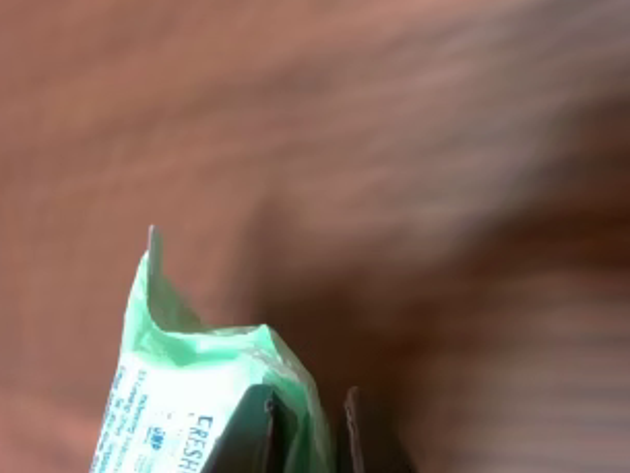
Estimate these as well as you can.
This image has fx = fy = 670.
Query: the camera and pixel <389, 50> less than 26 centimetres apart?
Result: yep
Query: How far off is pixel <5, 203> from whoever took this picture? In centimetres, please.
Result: approximately 17.4 centimetres
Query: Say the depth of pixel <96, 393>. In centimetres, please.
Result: approximately 17.2 centimetres
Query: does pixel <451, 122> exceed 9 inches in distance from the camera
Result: nope
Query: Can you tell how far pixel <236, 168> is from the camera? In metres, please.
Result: approximately 0.143 metres
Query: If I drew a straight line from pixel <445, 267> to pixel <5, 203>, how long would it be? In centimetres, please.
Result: approximately 11.6 centimetres
